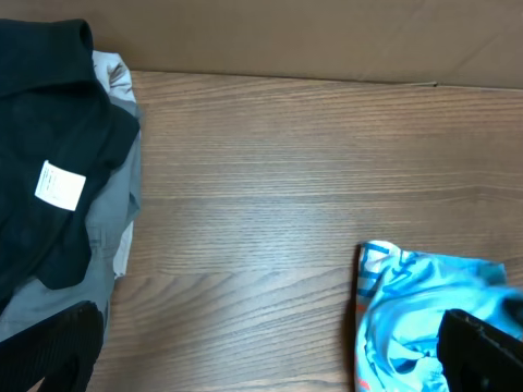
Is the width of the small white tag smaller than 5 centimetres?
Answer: Yes.
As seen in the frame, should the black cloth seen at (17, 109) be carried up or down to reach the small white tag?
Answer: Down.
